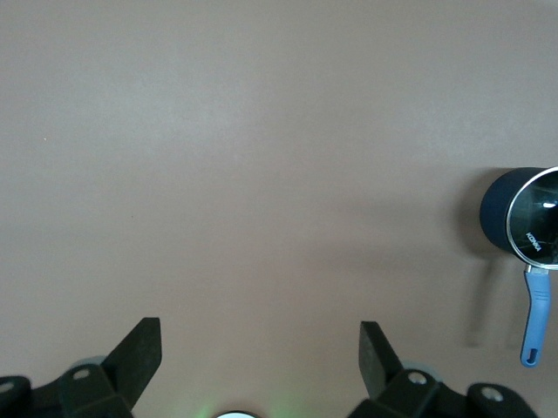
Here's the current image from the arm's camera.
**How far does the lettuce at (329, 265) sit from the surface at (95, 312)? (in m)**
Not in the image.

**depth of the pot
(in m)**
0.581 m.

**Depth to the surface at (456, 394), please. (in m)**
0.107 m.

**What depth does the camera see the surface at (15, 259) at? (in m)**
0.649 m.

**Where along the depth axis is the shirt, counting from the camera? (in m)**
Not in view.

